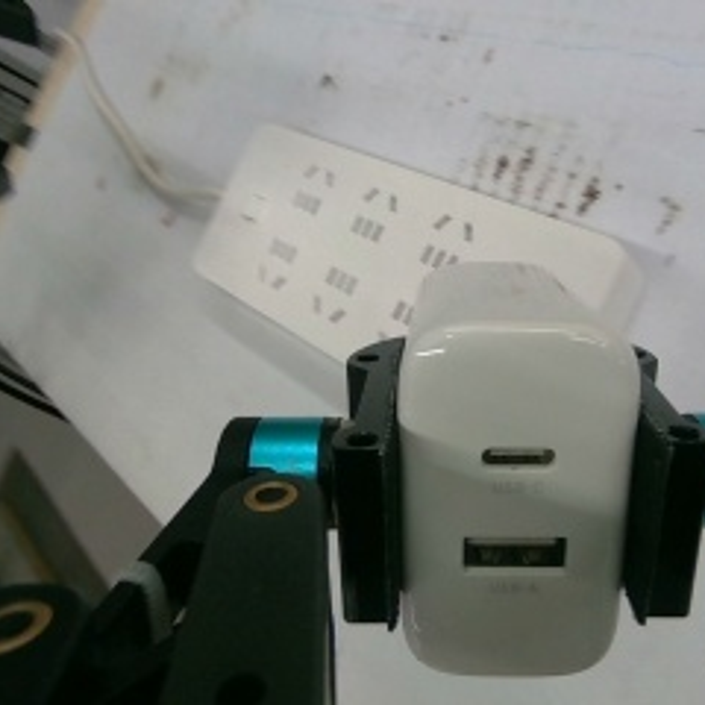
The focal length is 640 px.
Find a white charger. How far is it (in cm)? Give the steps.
Pixel: (518, 374)
Edges: (403, 470), (627, 470)
Span in the image = 627 - 403 = 224 px
Actual span ≈ 2.9 cm
Distance = focal length × actual span / span in the image = 640 × 2.9 / 224 = 8.3 cm
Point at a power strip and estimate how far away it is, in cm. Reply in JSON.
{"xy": [336, 227], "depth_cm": 28.6}
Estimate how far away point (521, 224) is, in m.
0.238
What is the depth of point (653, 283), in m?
0.236
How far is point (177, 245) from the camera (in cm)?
39.4
